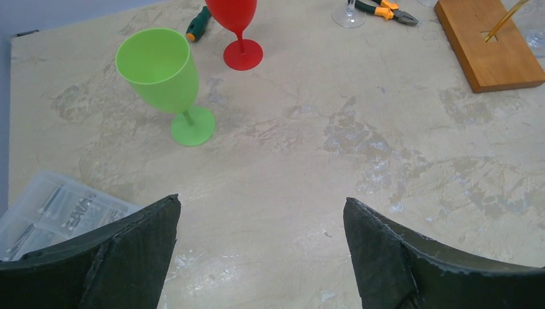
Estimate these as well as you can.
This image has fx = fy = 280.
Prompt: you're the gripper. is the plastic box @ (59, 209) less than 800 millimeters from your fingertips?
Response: Yes.

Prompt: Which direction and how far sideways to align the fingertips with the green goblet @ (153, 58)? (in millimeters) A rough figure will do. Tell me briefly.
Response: 149 millimeters to the left, more or less.

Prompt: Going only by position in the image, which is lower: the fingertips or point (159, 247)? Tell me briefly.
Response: In the image, point (159, 247) appears lower than the fingertips.

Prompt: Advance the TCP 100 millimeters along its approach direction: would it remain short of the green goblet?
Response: Yes.

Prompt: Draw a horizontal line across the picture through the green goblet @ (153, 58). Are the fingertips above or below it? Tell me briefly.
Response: In the picture, the fingertips are below the green goblet @ (153, 58).

